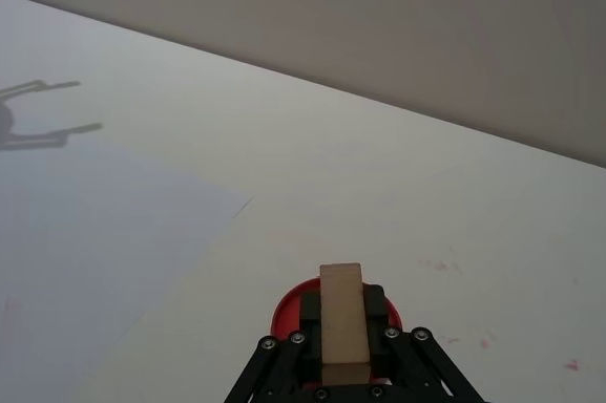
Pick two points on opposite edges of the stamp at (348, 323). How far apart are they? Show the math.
Actual size: about 1.6 cm
Edges: (321, 324), (365, 323)
Apparent size = sqrt((365 - 321)^2 + (324 - 323)^2) = 44 px
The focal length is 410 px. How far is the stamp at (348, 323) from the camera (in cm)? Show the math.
Depth = focal length * actual size / apparent size = 410 * 1.6 / 44 = 14.9 cm
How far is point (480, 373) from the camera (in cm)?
20.2
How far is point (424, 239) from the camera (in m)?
0.268
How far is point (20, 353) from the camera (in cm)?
19.1
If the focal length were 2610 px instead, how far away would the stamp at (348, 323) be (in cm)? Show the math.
Depth = focal length * actual size / apparent size = 2610 * 1.6 / 44 = 94.9 cm
